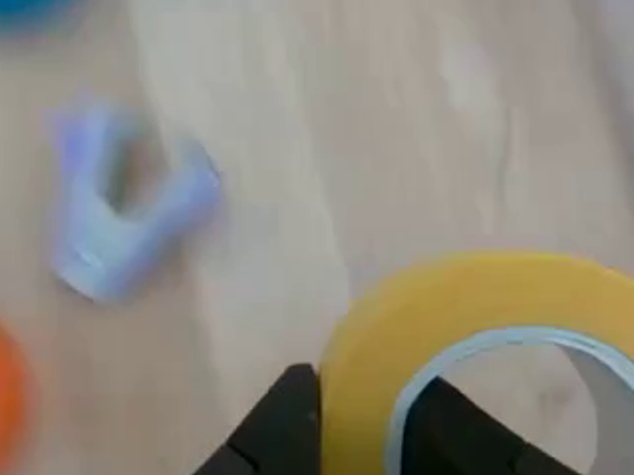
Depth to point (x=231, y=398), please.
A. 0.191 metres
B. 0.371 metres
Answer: A
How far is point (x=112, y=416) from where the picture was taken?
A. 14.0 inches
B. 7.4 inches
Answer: B
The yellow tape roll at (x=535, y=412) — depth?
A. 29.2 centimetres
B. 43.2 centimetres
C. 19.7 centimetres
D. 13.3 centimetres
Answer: C
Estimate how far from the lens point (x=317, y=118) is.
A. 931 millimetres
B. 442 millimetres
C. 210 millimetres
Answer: C
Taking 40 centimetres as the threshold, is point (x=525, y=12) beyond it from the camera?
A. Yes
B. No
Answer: B
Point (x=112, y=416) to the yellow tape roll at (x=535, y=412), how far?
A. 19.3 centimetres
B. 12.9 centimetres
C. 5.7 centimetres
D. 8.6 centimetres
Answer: B
